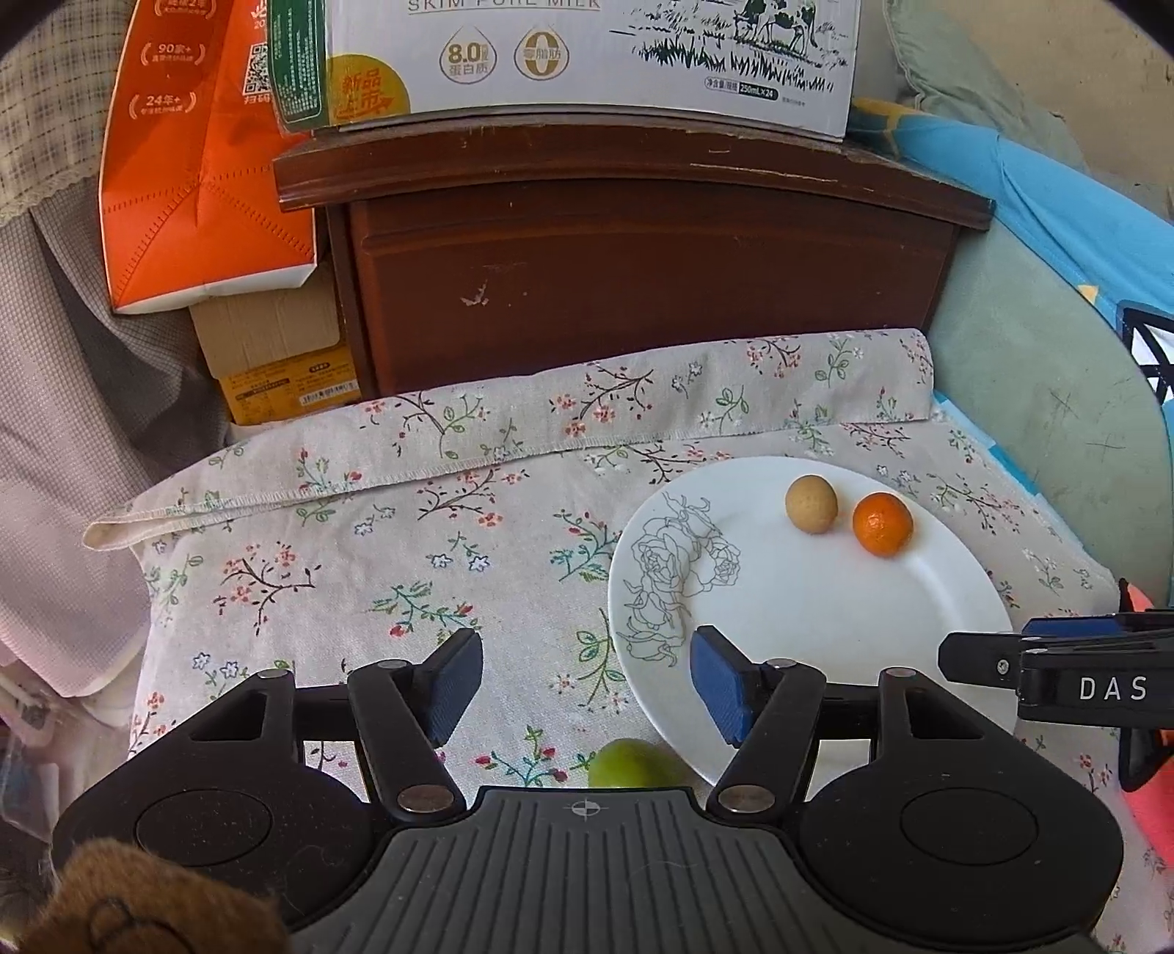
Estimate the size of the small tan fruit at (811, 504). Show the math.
Actual size: about 2.9 cm
Opposite edges: (811, 475), (811, 534)
Size in pixels = 534 - 475 = 59 px
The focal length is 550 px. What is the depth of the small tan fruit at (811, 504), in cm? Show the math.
Depth = focal length * actual size / size in pixels = 550 * 2.9 / 59 = 27.0 cm
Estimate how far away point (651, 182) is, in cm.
25.2
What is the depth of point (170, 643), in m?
0.20
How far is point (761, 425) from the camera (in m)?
0.33
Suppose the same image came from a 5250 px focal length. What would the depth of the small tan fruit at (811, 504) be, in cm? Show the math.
Depth = focal length * actual size / size in pixels = 5250 * 2.9 / 59 = 258.1 cm
